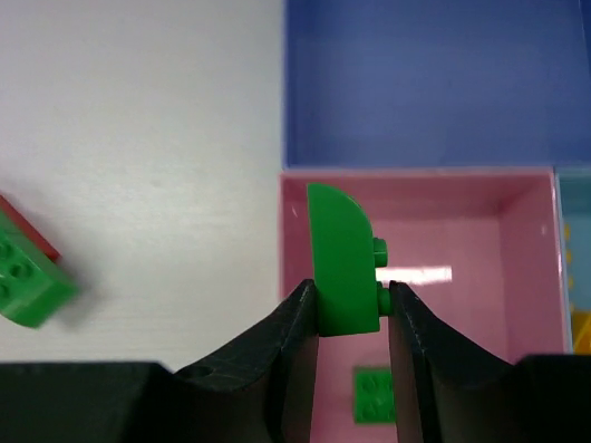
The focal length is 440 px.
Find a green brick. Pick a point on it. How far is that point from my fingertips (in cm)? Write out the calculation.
Where the fingertips would meet: pixel (353, 290), depth ≈ 14.9 cm
Green brick: pixel (338, 256), depth ≈ 13.3 cm
Ahead = object depth - fingertip depth = 13.3 - 14.9 = -1.6 cm
Right of the fingertips ≈ -0.4 cm
Down from the fingertips ≈ -1.3 cm
Straight-line distance = √(ahead² + right² + down²) = √((-1.6)² + (-0.4)² + (-1.3)²) = 2.1 cm
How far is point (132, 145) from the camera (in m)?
0.298
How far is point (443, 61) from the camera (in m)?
0.321
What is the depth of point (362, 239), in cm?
13.4
